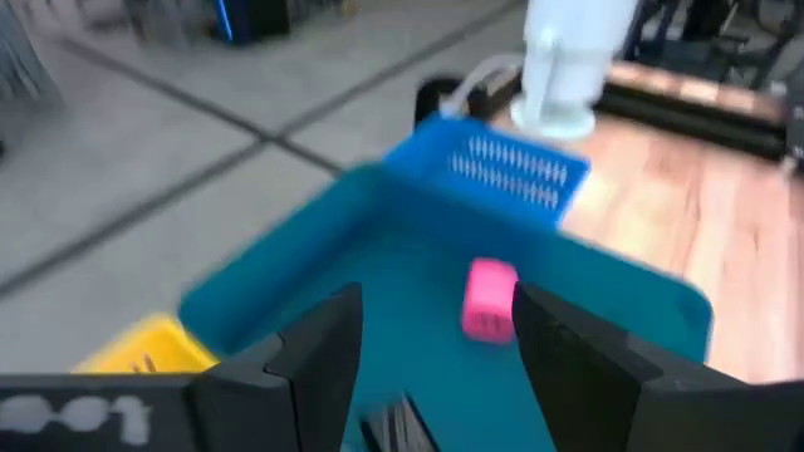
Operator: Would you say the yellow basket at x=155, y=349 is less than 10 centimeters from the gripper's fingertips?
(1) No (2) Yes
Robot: (1) No
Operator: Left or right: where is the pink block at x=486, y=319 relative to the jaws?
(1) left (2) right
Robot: (2) right
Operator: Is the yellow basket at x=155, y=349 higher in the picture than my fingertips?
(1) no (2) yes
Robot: (1) no
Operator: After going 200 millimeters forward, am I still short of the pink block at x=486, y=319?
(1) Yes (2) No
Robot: (2) No
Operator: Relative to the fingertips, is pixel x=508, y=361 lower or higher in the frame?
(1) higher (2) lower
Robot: (2) lower
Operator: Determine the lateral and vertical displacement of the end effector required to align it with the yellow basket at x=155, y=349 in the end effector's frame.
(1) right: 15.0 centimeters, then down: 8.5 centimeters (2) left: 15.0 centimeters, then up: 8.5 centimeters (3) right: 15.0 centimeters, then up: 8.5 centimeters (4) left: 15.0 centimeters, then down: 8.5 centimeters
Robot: (4) left: 15.0 centimeters, then down: 8.5 centimeters
